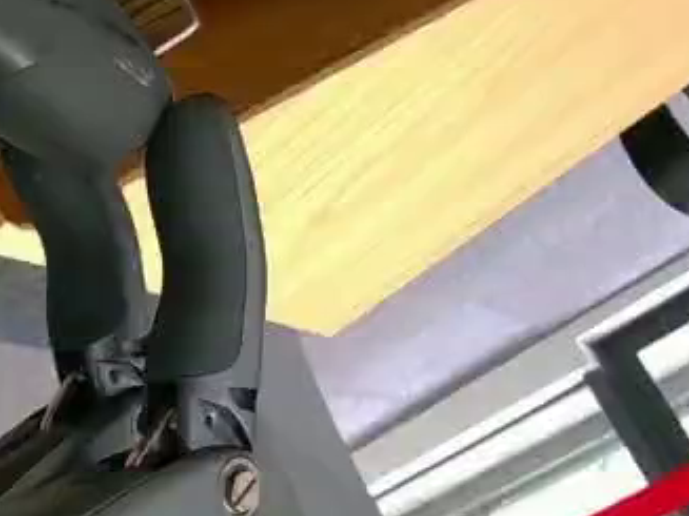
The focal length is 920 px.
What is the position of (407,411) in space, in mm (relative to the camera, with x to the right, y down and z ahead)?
(189, 495, 3011)

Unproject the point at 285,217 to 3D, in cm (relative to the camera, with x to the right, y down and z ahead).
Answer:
(-3.4, -2.2, 51.2)

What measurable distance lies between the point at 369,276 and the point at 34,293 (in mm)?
1258

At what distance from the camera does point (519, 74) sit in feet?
1.62

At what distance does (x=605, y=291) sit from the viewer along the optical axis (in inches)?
110.65

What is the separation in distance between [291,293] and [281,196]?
112 mm

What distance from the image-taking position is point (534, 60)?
1.594 ft

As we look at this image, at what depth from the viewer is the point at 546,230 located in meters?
2.35

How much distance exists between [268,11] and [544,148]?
0.39m

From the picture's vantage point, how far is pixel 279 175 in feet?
1.56

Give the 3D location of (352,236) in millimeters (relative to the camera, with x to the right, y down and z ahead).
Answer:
(3, -13, 563)

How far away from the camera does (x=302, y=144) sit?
46.1cm

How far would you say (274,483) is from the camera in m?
1.20

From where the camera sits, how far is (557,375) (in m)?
2.92

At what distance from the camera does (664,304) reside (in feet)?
9.75
